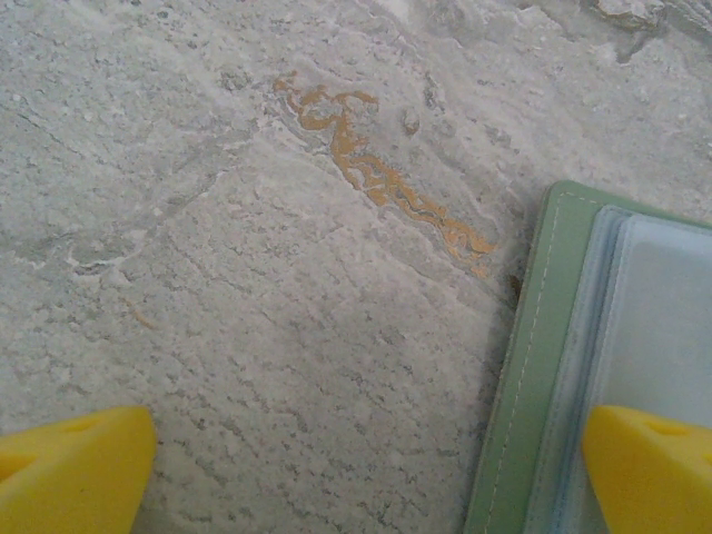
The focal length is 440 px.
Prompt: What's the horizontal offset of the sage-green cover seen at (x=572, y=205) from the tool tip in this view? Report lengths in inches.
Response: Seen from the wrist camera, the sage-green cover seen at (x=572, y=205) is offset from the fingertips by 1.9 inches to the right.

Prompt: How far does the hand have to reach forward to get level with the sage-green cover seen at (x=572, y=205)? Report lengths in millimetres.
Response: The forward distance from the fingertips along the gripper's pointing direction to the sage-green cover seen at (x=572, y=205) is 33 millimetres.

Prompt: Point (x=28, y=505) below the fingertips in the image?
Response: Yes.

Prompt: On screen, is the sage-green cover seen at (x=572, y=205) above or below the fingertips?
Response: In the picture, the sage-green cover seen at (x=572, y=205) is above the fingertips.

